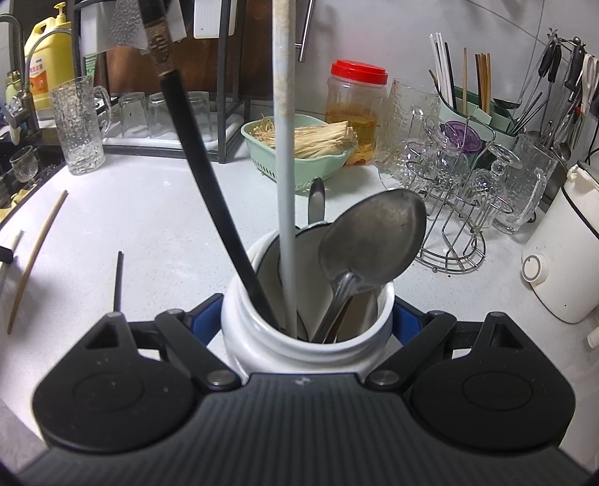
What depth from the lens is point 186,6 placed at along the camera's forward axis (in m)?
0.27

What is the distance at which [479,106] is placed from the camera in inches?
14.94

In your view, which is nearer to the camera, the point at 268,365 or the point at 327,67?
the point at 268,365

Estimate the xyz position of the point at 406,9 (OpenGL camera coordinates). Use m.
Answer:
(0.179, 0.380, -0.342)

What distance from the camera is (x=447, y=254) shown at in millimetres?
312

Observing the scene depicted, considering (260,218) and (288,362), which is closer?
(288,362)

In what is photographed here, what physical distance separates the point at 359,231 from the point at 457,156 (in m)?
0.28

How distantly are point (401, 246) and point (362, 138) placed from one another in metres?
0.38

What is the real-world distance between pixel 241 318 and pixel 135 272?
205mm

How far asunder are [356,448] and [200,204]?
1.094 feet

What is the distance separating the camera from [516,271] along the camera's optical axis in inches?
12.36

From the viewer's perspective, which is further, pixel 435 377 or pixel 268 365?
pixel 268 365

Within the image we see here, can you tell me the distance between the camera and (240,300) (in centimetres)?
9.7

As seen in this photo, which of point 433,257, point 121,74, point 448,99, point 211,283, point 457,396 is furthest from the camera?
point 121,74

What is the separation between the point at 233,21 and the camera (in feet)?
0.92

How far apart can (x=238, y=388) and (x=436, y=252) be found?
320mm

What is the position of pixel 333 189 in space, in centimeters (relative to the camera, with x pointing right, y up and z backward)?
(4.2, 5.7, -39.2)

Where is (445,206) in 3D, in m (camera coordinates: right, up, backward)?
(0.208, 0.034, -0.369)

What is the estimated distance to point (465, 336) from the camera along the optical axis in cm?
7.7

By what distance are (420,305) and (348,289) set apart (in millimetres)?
195

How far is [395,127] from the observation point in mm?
408

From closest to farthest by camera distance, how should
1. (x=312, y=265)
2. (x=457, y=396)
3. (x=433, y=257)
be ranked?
(x=457, y=396), (x=312, y=265), (x=433, y=257)

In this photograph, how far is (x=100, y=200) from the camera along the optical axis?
1.023ft
